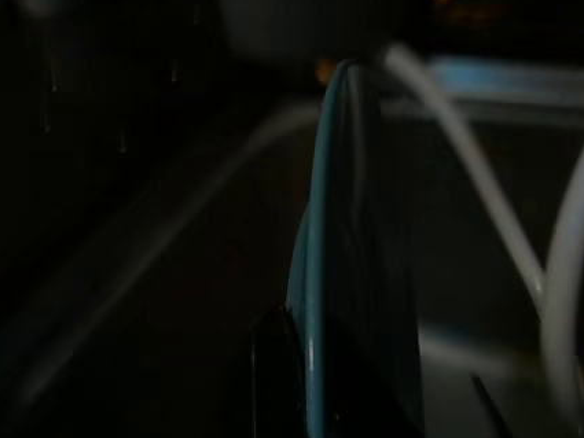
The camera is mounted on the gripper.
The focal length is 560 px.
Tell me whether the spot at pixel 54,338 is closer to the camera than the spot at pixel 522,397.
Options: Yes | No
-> Yes
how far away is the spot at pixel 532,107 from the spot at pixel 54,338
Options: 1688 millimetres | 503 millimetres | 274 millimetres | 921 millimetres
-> 274 millimetres
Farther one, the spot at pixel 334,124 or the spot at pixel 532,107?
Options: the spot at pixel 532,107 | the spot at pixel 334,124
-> the spot at pixel 532,107
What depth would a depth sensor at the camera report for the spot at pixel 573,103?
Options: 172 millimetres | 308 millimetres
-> 308 millimetres
